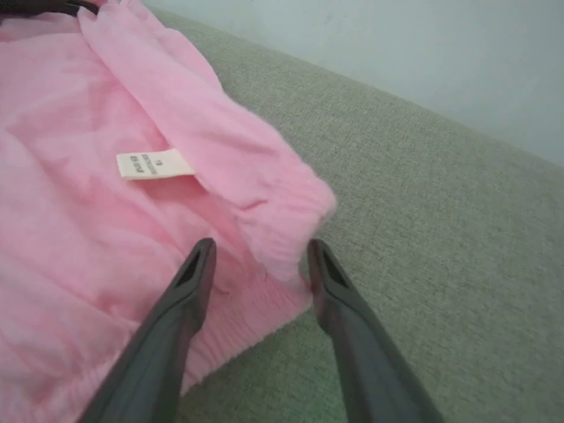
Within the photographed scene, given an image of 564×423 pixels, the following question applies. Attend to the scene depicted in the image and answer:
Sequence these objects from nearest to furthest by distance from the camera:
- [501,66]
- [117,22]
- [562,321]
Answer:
[562,321] → [117,22] → [501,66]

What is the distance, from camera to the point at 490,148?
8.94 inches

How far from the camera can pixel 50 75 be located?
165 mm

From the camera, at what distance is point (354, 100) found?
0.231m

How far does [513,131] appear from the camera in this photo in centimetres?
35.7

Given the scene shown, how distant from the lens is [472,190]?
19.0 centimetres

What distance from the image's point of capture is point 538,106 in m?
0.323

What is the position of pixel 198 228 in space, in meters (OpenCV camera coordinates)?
(-0.036, 0.008, 0.125)

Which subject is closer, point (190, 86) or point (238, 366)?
point (238, 366)

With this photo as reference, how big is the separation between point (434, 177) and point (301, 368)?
14.5cm

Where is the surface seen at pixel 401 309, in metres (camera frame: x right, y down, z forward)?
(0.053, 0.044, 0.132)

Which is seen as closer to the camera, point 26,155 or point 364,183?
point 26,155

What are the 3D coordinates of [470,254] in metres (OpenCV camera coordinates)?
(0.099, 0.023, 0.158)

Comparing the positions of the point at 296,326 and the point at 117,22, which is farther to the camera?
the point at 117,22

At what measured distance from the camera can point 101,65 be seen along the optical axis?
18.3 cm

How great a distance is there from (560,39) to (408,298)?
315 millimetres

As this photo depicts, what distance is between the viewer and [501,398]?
0.118m

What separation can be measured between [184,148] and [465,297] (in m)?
0.154

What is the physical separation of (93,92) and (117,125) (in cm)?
3.2

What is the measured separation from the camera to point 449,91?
0.357 m

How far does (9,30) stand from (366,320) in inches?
11.84

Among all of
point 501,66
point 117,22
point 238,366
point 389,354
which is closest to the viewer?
point 389,354

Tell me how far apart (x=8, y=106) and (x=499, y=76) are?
43.3 cm
